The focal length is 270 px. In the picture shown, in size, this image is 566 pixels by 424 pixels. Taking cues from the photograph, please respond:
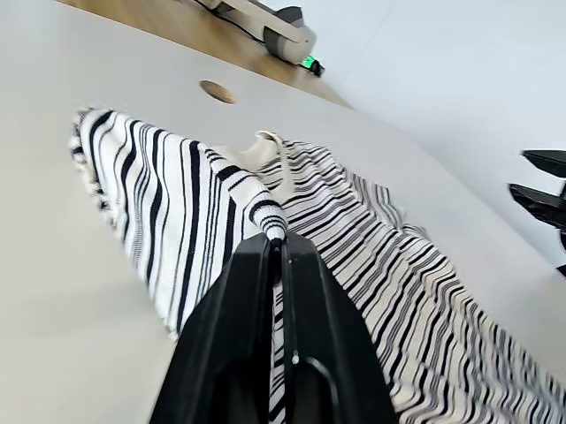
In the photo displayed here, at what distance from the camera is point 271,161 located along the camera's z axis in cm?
26.9

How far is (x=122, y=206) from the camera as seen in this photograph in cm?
14.4

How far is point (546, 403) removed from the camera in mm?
245

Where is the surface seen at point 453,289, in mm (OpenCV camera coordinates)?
(182, 68, 292)

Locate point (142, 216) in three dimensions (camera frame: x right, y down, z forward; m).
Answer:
(-0.076, -0.005, 0.143)

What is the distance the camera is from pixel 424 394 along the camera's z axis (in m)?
0.175

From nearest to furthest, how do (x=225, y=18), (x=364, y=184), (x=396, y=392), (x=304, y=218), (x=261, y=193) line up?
(x=261, y=193) < (x=396, y=392) < (x=304, y=218) < (x=364, y=184) < (x=225, y=18)

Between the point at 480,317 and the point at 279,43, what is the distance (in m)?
0.686

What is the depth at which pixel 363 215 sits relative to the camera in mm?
295

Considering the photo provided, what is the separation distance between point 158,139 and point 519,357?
387 millimetres

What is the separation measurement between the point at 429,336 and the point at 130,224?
0.232 meters

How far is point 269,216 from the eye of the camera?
100 millimetres

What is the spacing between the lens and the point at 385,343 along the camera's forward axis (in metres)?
0.189

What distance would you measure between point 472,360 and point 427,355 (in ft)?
0.196

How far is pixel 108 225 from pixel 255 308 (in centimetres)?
12.4

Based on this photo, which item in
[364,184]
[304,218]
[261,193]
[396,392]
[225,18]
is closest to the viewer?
[261,193]

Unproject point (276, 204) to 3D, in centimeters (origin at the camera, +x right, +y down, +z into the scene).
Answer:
(-0.4, -0.9, 10.6)

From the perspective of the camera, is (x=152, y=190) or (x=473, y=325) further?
(x=473, y=325)

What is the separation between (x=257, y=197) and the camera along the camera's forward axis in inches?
4.37

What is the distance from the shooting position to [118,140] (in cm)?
15.4

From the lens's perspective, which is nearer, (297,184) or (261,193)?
(261,193)

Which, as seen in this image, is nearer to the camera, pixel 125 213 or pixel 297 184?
pixel 125 213

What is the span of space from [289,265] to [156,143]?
0.390ft
